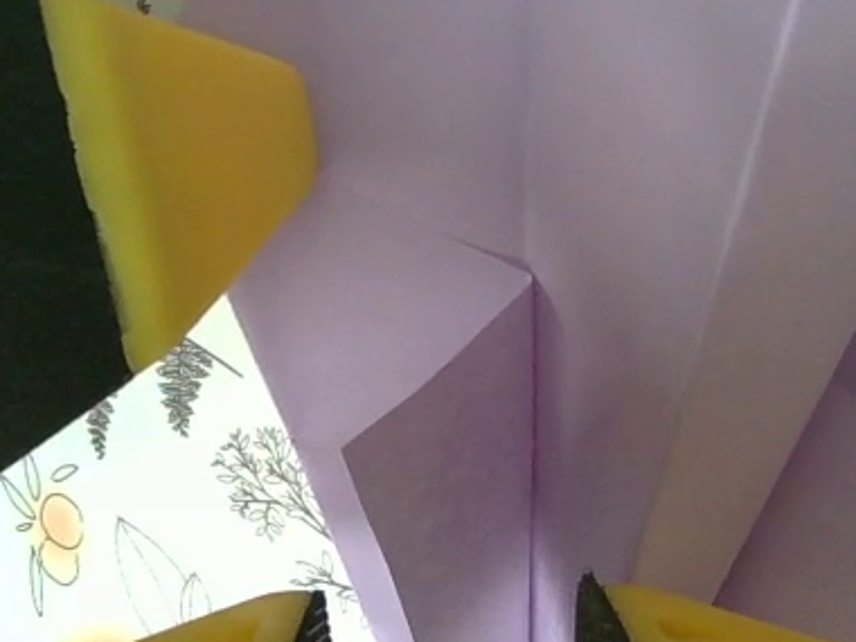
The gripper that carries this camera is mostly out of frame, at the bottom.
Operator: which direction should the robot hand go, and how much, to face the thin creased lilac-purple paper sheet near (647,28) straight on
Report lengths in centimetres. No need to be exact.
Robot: right by 2 and up by 6
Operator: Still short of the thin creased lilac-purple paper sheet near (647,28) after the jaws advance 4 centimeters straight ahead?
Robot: No.
